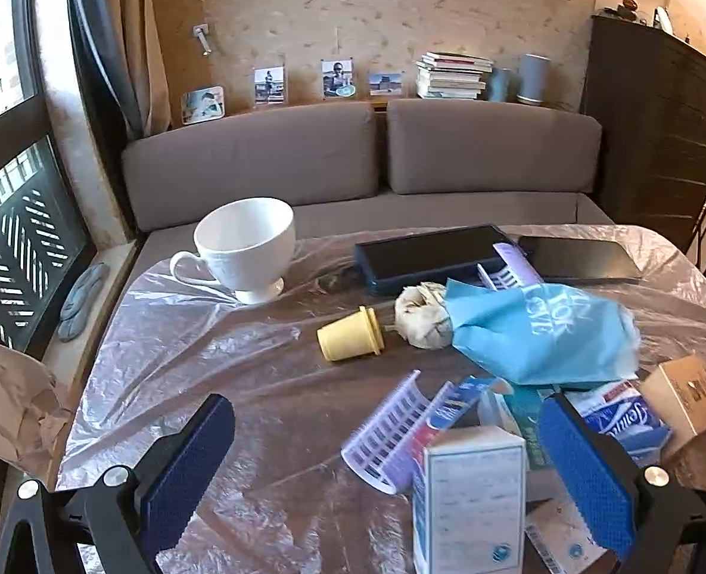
The camera sees the point at <463, 143> at a depth of 1198 millimeters.
The depth of the point at <609, 249> is 338 millimeters.
The point at <169, 355> has a depth from the camera of 269 millimeters.
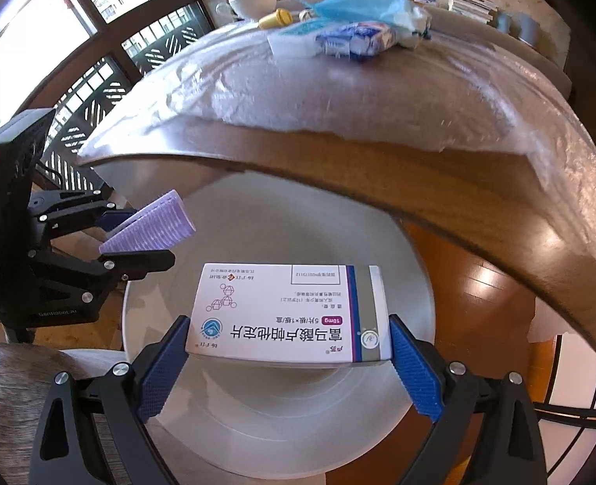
The camera sees the point at <236, 99> at a depth of 162 millimeters.
The depth of the point at <113, 345> is 802 millimeters.
The point at <119, 247> has a depth from the camera of 124 millimeters.
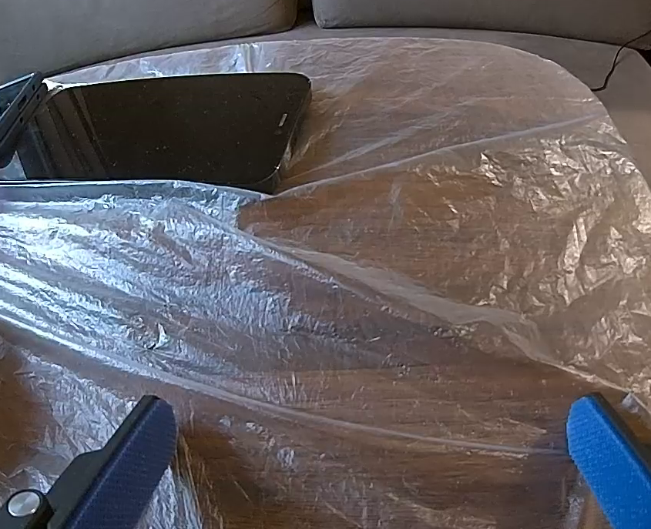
The camera sees the point at <592, 85> at a depth of 881 millimeters.
The depth of the point at <102, 301> is 135 millimeters.
The point at <91, 246> has a depth from the camera of 148 millimeters.
